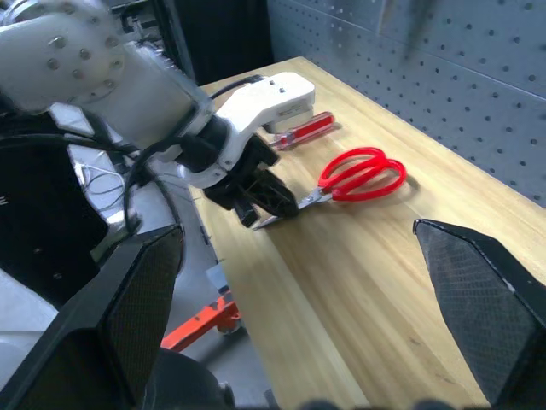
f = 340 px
(1) Where along the depth axis is point column 422, row 177, counting from the camera?
Solution: 355 millimetres.
(2) distance from camera to point column 409, row 165?
Solution: 372 millimetres.
(3) Is it the case that point column 273, row 344 is closer to the camera than point column 450, row 203?
Solution: Yes.
(4) How far from the camera would you say point column 208, row 105 is?
Solution: 246 millimetres.
(5) From the camera, how far is point column 324, row 344?
Solution: 247 millimetres.
